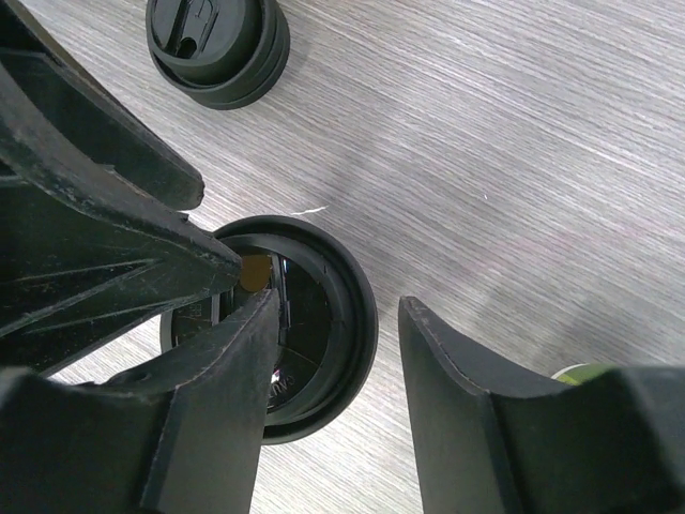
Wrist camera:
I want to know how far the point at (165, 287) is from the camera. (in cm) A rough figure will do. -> Approx. 12 centimetres.
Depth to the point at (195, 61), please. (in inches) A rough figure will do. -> Approx. 10 inches.
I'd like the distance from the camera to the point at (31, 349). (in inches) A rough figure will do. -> Approx. 4 inches.
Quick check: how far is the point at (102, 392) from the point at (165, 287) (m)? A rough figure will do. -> Approx. 0.08 metres.
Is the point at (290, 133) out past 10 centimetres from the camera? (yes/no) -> Yes.
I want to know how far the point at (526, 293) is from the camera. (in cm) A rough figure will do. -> Approx. 25 centimetres.
